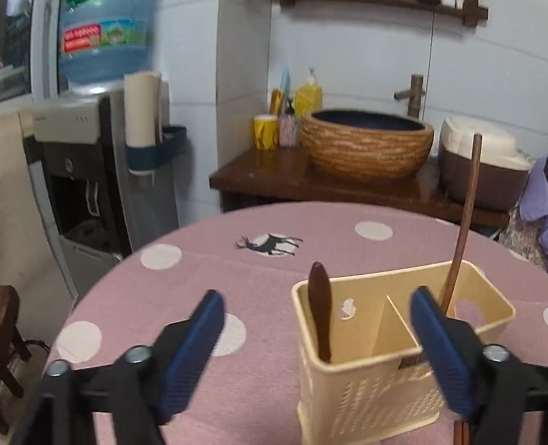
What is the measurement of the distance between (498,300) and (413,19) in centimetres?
105.4

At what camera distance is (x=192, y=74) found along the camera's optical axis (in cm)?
76.2

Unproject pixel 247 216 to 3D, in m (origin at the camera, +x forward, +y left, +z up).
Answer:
(0.606, 0.051, 0.012)

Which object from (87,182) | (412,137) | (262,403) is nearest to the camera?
(262,403)

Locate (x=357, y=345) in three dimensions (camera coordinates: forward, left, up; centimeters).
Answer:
(22.9, -6.5, -10.0)

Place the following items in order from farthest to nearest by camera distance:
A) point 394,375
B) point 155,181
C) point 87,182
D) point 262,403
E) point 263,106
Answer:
point 263,106 → point 155,181 → point 87,182 → point 262,403 → point 394,375

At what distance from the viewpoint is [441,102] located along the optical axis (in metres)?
0.933

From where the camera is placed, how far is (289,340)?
1.117 feet

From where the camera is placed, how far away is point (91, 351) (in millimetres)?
307

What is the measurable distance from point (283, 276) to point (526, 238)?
0.650m

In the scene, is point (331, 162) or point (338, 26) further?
point (338, 26)

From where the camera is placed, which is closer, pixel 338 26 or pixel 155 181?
pixel 155 181

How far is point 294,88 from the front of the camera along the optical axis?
3.534 ft

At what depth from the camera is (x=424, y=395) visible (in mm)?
185

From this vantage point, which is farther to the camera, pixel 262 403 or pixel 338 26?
pixel 338 26

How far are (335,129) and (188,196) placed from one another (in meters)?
0.505

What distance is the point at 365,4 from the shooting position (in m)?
0.856

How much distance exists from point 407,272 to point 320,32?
1037 millimetres

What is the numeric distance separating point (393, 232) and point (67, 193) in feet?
2.921

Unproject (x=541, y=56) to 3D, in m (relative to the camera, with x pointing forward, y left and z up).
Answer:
(0.696, -0.964, 0.621)

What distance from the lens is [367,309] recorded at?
21.4 centimetres

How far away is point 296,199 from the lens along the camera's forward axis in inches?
29.98

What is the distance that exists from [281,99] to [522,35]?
3.148 ft
